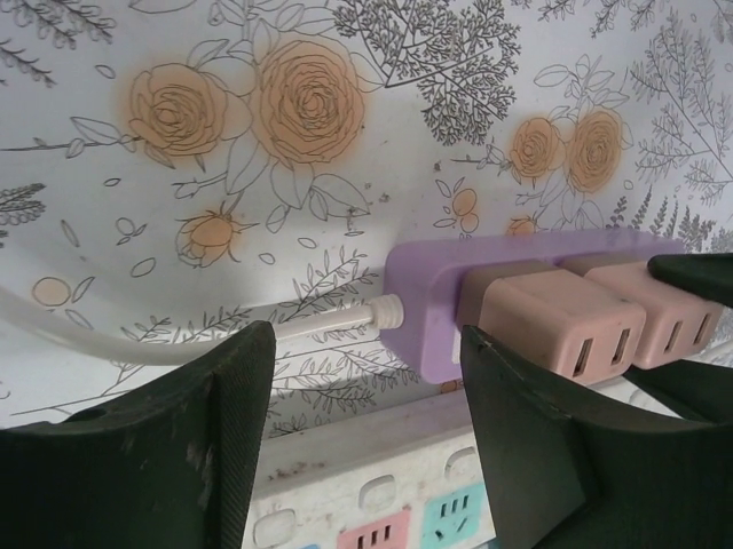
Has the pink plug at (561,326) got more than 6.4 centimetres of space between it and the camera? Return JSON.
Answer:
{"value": true}
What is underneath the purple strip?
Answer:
A surface with a floral pattern
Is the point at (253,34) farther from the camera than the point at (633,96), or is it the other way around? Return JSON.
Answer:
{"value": "point at (633,96)"}
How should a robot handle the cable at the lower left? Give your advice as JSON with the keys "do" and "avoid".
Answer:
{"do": "move it gently and leave some slack", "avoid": "pulling hard on it or bending it sharply"}
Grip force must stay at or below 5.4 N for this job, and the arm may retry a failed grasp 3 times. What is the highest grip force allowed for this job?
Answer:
The highest grip force allowed is 5.4 N.
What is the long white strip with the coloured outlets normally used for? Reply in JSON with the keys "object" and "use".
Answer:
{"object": "power strip", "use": "supplying electricity to several devices from one wall outlet"}
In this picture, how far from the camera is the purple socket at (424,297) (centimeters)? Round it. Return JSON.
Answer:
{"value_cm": 16}
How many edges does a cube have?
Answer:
A cube has 12 edges.
